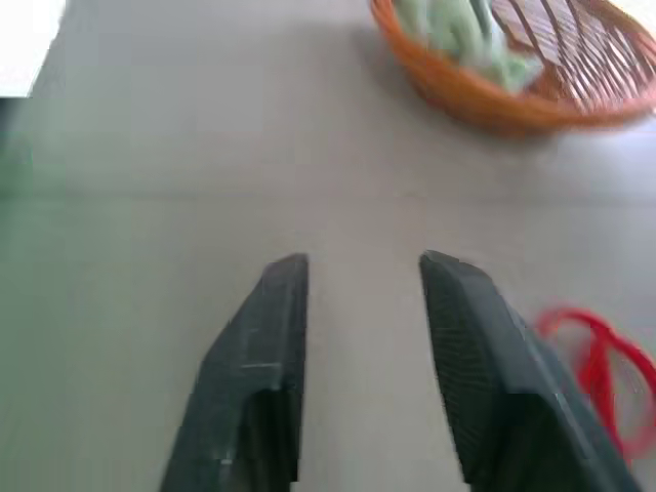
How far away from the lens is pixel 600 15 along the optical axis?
380mm

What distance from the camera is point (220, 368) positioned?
6.1cm

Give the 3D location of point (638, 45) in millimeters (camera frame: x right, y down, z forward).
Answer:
(271, -177, 349)

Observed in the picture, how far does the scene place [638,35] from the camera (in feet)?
1.14

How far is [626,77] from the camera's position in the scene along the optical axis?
350 mm

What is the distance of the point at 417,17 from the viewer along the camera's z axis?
1.061 feet

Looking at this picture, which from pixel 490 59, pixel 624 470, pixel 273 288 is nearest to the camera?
pixel 624 470

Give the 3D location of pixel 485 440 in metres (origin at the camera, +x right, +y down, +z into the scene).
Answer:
(0.024, 0.029, 0.061)

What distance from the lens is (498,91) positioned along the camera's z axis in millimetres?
276

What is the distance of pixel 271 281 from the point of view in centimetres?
7.6

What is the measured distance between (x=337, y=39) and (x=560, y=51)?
0.727 ft

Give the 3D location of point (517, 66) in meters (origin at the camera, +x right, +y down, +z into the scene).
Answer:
(0.155, -0.149, 0.329)

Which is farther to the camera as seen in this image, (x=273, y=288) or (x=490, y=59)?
(x=490, y=59)

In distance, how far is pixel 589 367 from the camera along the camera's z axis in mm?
225

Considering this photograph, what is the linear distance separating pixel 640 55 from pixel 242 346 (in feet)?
1.45

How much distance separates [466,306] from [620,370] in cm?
22.2

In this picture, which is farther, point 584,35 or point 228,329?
point 584,35

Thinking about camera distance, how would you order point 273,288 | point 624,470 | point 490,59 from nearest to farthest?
point 624,470
point 273,288
point 490,59

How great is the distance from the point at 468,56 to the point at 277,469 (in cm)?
32.0

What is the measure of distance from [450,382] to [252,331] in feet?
0.12

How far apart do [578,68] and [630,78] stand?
0.05m

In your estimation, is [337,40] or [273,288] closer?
[273,288]

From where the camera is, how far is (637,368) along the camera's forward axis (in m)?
0.23
